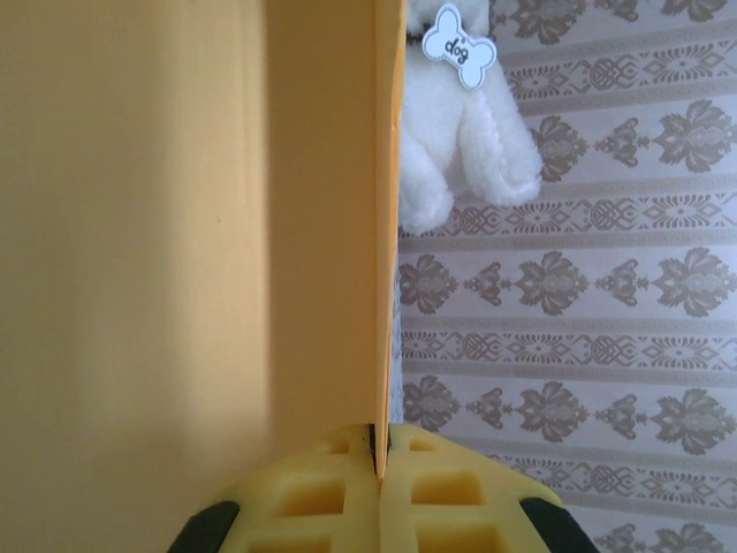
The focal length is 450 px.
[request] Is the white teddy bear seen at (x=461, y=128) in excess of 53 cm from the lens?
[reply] No
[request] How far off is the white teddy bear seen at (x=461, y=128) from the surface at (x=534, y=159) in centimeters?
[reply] 5.6
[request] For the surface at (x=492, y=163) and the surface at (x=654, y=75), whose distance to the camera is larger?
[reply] surface at (x=654, y=75)
